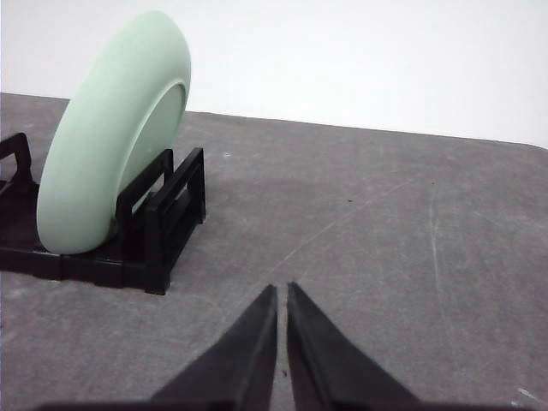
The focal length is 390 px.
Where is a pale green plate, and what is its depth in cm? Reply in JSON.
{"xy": [122, 116], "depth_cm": 23.2}
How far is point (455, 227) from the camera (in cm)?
42.7
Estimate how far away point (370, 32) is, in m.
0.634
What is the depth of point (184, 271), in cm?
32.7
